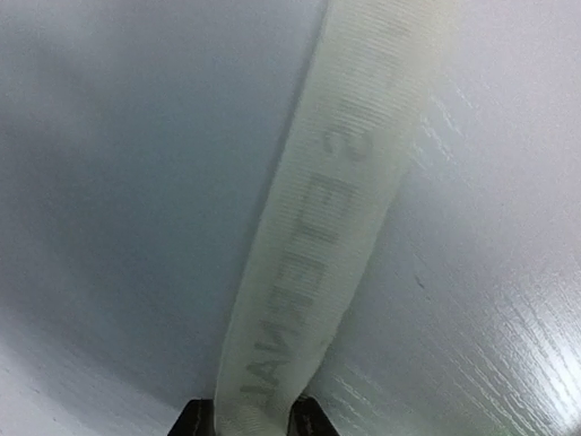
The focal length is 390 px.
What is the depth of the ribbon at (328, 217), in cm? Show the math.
Actual size ≈ 2.4 cm
Edge pixels: (267, 198), (378, 233)
Apparent size = √((378 - 267)² + (233 - 198)²) = 116 px
Depth = focal length × actual size / apparent size = 390 × 2.4 / 116 = 8.1 cm
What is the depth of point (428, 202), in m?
0.074
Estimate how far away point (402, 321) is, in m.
0.083
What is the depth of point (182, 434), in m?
0.074
